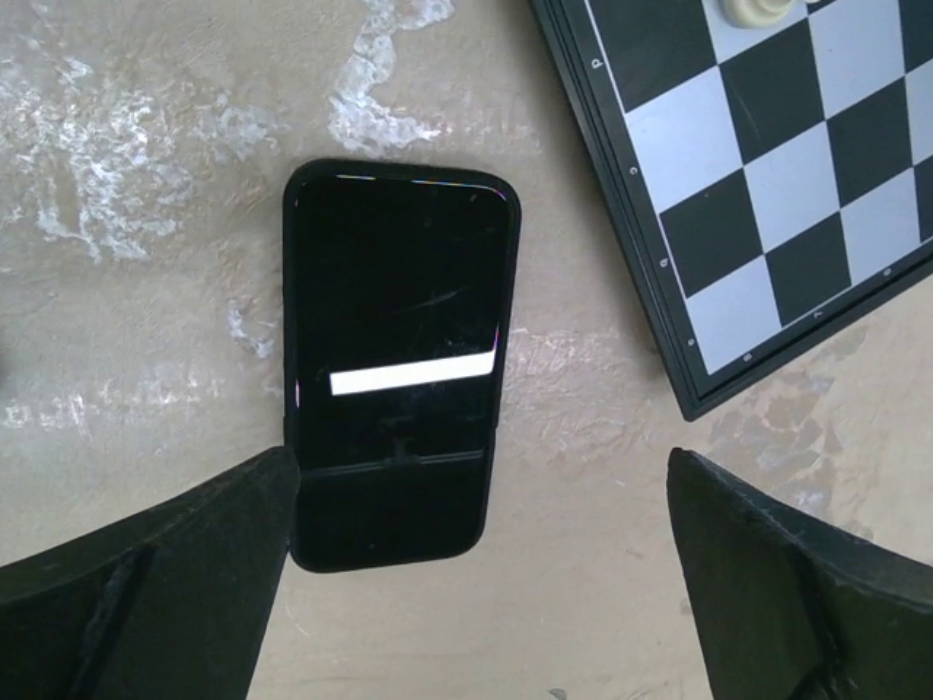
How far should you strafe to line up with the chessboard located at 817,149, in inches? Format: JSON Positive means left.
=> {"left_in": -4.6}
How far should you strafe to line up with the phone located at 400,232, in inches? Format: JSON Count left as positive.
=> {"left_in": 1.1}
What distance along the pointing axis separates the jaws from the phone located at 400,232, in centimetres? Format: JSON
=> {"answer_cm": 8.1}
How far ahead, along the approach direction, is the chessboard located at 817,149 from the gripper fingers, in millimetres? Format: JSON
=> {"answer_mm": 123}
